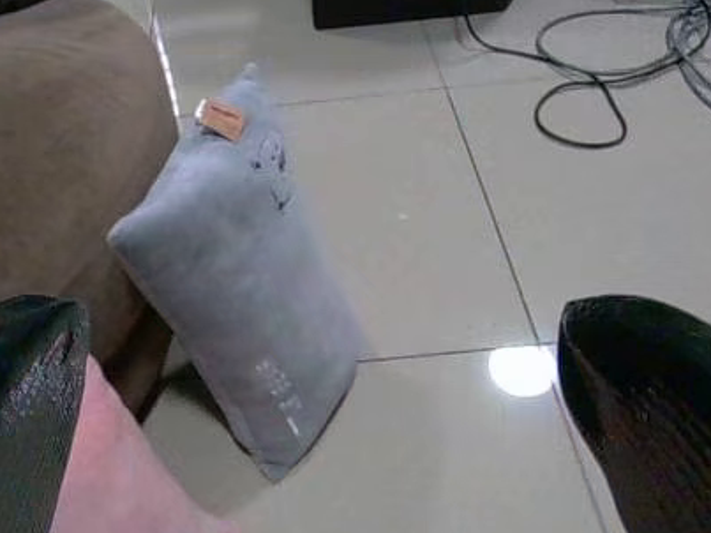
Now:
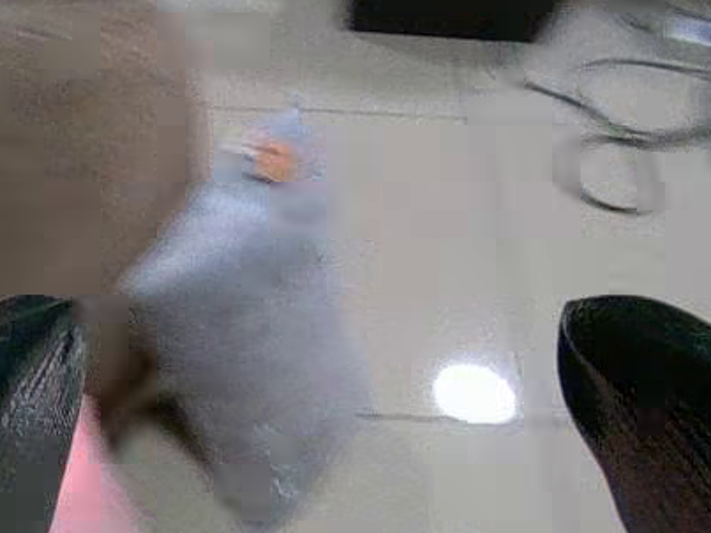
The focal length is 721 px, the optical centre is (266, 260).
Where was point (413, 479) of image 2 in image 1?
[417, 409]
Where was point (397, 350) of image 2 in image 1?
[392, 299]
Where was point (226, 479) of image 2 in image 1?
[238, 422]
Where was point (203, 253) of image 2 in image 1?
[172, 200]
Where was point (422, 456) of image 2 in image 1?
[424, 388]
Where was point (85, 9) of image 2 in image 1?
[59, 27]
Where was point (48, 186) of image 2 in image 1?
[35, 165]
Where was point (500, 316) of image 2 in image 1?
[486, 256]
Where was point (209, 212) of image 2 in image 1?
[173, 169]
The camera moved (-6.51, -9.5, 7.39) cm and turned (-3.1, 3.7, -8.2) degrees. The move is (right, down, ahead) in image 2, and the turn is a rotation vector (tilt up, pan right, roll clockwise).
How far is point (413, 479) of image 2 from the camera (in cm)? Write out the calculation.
Match in image 1: (417, 409)
Lens distortion: small
With the camera's turn undone = (417, 409) rotated by (3.1, -3.7, 8.2) degrees = (348, 384)
Shift in y = 384 - 479 = -95 px
Pixels from centre = 384 - 260 = 124 px
Depth = (focal length * move down - pixels from centre * move ahead) / shift = (721 * (-9.5) - 124 * 7.39) / (-95) = (-6849.5 - 916.36) / (-95) = -7765.86 / (-95) = 81.7 cm
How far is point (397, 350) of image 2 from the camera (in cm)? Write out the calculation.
Match in image 1: (392, 299)
Lens distortion: small
With the camera's turn undone = (392, 299) rotated by (3.1, -3.7, 8.2) degrees = (340, 274)
Shift in y = 274 - 350 = -76 px
Pixels from centre = 274 - 260 = 14 px
Depth = (focal length * move down - pixels from centre * move ahead) / shift = (721 * (-9.5) - 14 * 7.39) / (-76) = (-6849.5 - 103.46) / (-76) = -6952.96 / (-76) = 91.5 cm
